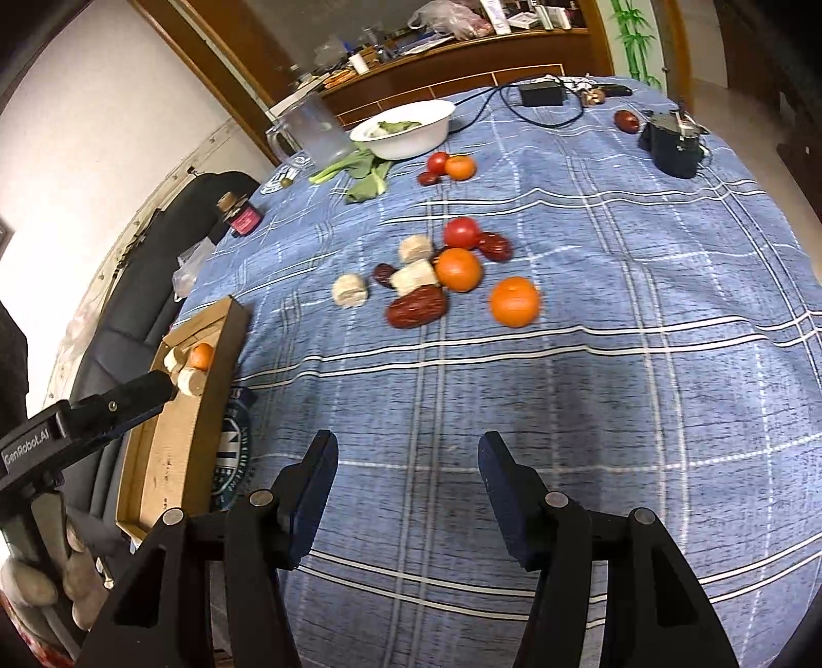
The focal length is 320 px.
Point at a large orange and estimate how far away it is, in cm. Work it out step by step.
Position in the image: (515, 301)
Endpoints: (515, 276), (515, 328)
Size in the image = 328 − 276 = 52 px
Physical size ≈ 3.3 cm
Distance from the camera = focal length × physical size / size in the image = 320 × 3.3 / 52 = 20.3 cm
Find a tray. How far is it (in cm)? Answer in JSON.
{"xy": [180, 437], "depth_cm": 30.3}
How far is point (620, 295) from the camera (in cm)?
17.6
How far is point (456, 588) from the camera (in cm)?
14.0
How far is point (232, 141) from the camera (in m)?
1.23
